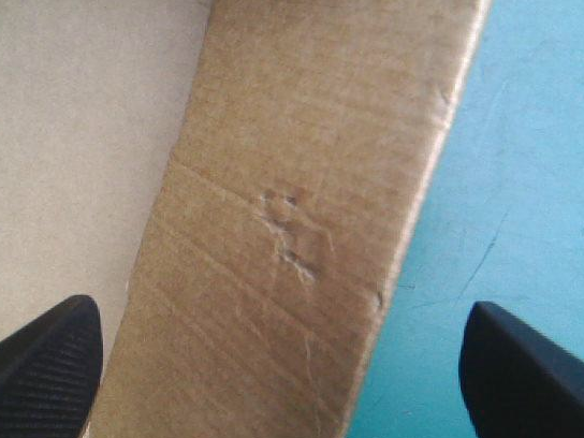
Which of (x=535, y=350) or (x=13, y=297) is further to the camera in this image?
(x=13, y=297)

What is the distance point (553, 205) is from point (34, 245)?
0.223 metres

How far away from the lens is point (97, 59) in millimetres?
223

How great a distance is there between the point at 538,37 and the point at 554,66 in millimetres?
13

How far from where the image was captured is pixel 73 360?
106mm

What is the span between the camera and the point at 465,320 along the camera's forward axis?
22.9cm

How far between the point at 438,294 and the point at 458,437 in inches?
2.48

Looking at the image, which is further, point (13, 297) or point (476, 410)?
point (13, 297)

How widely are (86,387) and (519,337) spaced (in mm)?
88

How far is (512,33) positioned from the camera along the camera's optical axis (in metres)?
0.212

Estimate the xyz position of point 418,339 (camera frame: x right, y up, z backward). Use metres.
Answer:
(0.054, -0.052, -0.232)

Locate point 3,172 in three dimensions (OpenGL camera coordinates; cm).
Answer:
(-12.8, 2.1, -23.4)

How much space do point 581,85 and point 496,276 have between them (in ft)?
0.272

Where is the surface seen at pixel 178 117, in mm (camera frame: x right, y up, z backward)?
(-48, 43, -224)

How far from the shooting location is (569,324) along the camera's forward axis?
0.225m

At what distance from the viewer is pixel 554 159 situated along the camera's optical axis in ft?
0.711

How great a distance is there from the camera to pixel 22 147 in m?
0.232

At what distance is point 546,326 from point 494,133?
0.271 ft

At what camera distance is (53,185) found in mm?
233

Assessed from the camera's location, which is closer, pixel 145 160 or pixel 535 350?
pixel 535 350

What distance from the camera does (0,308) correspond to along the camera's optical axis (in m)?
0.243
